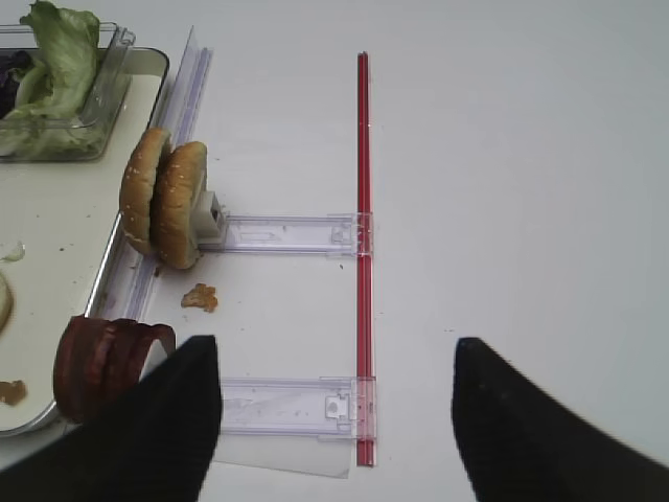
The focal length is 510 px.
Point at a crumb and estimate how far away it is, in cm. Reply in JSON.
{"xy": [201, 297], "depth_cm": 37.1}
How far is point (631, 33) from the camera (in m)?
0.543
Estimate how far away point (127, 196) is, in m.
0.321
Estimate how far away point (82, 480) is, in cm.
6.5
